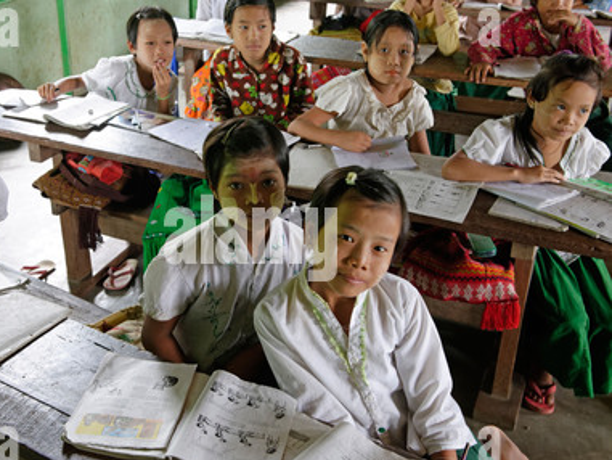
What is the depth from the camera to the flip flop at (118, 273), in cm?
309.2
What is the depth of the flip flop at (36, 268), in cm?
298.8
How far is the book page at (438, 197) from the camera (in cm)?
216.2
